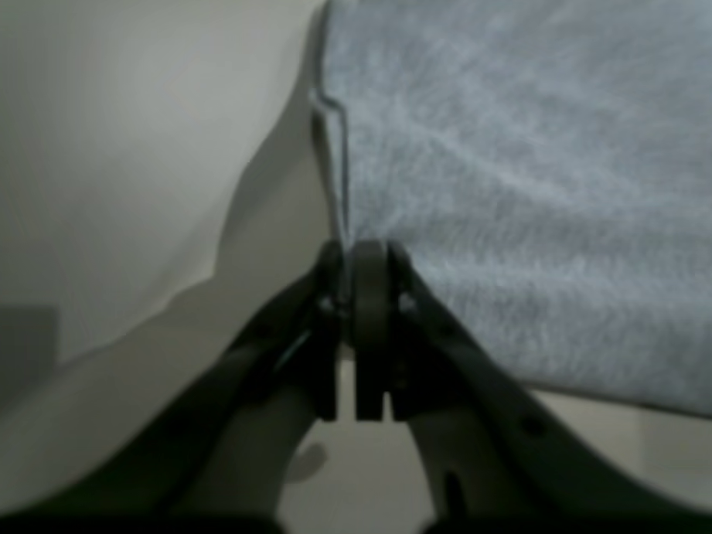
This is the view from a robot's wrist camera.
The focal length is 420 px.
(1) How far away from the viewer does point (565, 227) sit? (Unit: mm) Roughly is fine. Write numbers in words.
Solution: one hundred sixty-eight millimetres
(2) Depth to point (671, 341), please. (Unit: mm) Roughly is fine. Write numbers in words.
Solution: one hundred seventy-eight millimetres
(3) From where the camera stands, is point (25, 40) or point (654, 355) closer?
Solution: point (25, 40)
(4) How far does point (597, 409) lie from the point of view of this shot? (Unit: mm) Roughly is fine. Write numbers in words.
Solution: one hundred seventy-four millimetres
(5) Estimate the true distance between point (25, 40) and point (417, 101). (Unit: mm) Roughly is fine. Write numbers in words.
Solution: one hundred forty-one millimetres
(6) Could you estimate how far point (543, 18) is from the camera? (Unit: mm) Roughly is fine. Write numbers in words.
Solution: one hundred eighty-seven millimetres
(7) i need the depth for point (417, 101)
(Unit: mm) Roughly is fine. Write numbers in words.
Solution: one hundred fifty-seven millimetres
